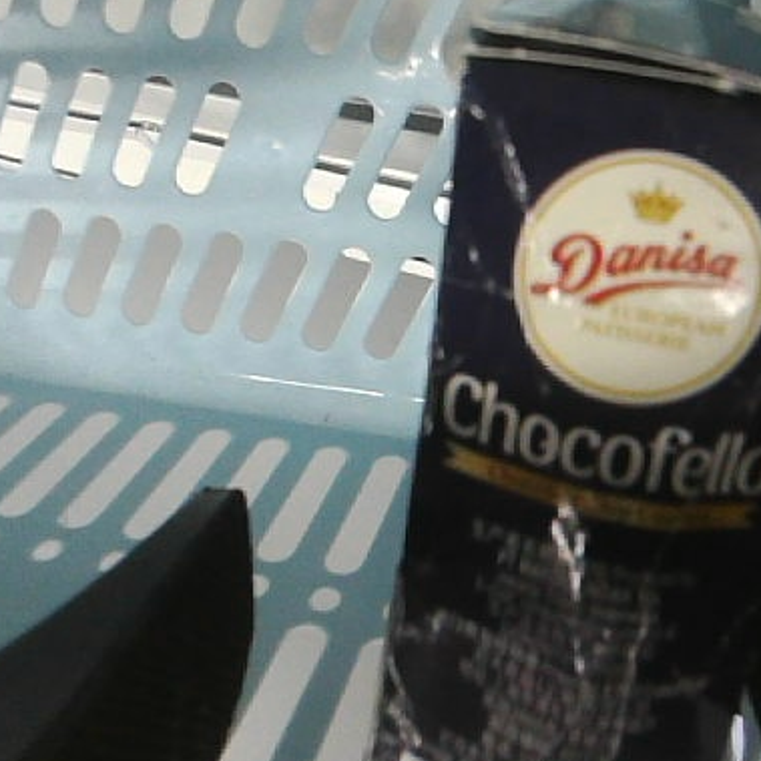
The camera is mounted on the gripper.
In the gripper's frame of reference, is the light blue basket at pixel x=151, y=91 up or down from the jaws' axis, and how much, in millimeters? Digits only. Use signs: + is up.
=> 31
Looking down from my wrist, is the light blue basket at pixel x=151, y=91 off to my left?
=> yes
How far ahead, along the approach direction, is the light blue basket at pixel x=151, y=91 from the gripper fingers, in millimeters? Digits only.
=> 158
